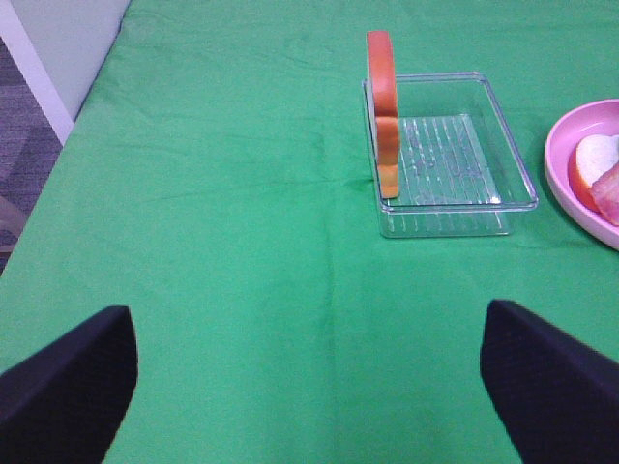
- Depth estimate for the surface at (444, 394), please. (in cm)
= 35.2
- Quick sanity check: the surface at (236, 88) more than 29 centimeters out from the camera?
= yes
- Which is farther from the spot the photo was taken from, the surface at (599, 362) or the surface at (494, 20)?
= surface at (494, 20)
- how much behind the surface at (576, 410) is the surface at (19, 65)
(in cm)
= 45.6
